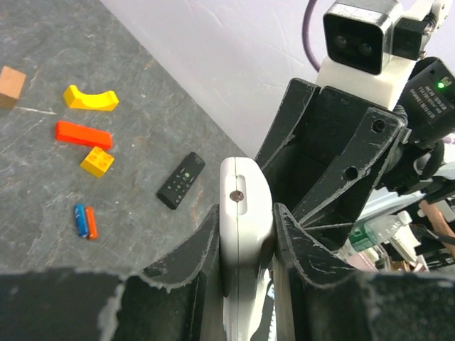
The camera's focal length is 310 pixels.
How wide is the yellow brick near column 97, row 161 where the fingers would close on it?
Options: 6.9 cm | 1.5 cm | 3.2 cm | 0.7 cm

3.2 cm

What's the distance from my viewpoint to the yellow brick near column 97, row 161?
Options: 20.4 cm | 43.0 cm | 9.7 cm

43.0 cm

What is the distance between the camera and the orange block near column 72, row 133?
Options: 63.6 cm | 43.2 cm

43.2 cm

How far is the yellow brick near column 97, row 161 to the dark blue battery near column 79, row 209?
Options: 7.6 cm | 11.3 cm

7.6 cm

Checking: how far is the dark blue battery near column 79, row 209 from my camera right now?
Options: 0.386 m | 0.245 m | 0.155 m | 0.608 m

0.386 m

